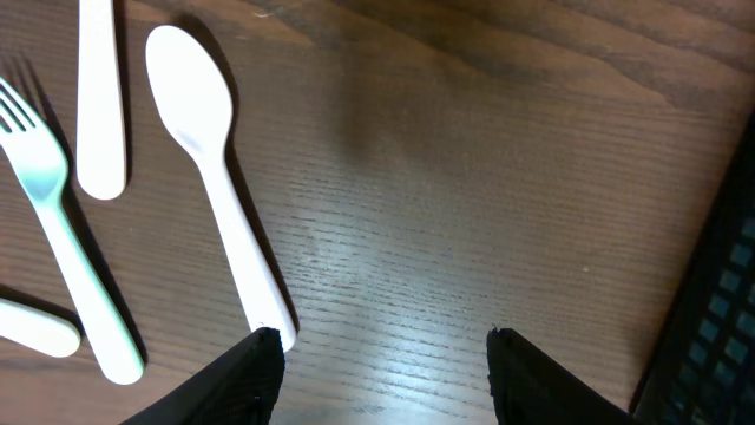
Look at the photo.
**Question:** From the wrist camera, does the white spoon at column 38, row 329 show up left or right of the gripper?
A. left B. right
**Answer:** A

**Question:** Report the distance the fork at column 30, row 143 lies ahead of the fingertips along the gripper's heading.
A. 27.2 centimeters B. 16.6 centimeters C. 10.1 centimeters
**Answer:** C

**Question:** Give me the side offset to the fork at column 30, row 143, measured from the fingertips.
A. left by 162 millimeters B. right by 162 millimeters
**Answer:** A

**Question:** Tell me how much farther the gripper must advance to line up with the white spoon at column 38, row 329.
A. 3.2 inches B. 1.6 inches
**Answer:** A

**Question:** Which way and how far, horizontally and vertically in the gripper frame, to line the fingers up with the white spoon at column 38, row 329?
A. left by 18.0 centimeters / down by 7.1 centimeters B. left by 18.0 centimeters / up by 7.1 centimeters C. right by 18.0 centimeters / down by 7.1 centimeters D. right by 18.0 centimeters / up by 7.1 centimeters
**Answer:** A

